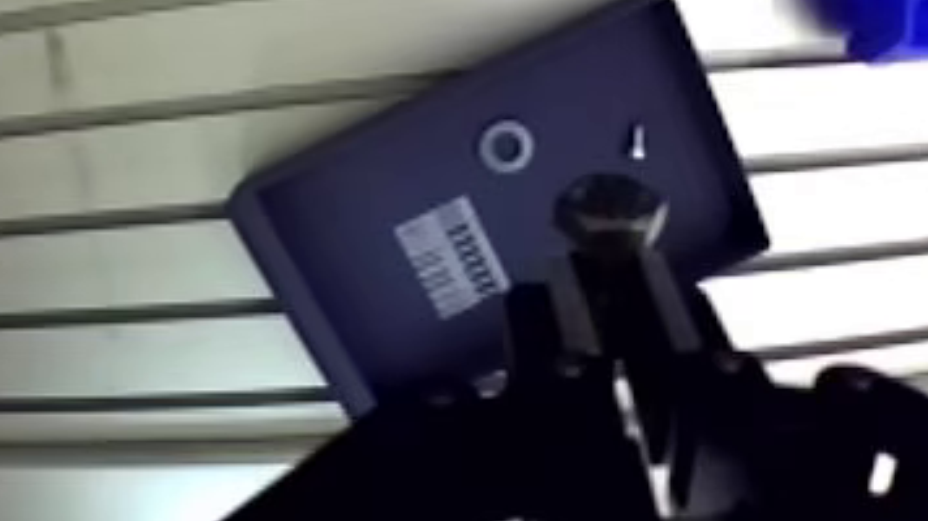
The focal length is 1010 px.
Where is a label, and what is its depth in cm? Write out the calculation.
Pixel: (447, 253)
Opposite edges: (427, 210), (475, 305)
Size in the image = √((475 − 427)² + (305 − 210)²) = 106 px
Actual size ≈ 5.1 cm
Depth = focal length × actual size ÷ size in the image = 1010 × 5.1 ÷ 106 = 48.6 cm
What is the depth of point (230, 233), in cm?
46.2
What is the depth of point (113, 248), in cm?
46.6
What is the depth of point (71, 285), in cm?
47.3
